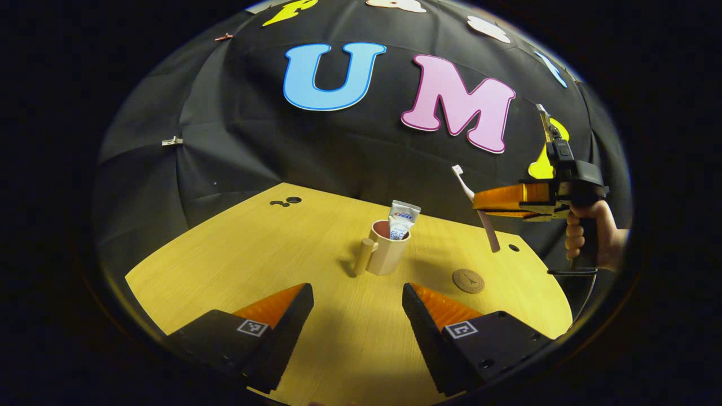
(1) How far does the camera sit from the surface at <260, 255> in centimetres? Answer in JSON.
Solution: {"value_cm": 32.3}
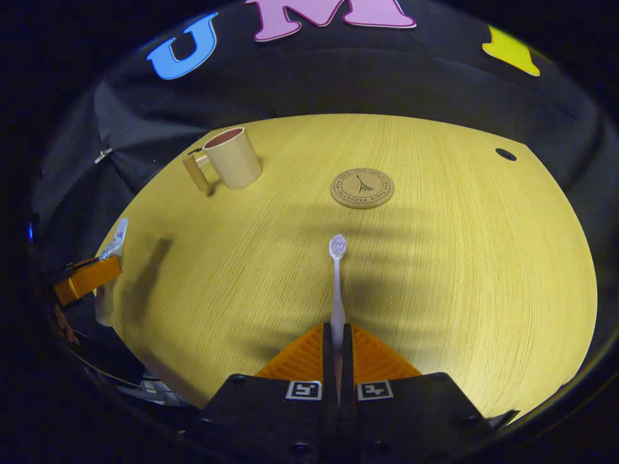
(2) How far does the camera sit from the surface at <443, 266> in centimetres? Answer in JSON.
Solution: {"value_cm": 18.8}
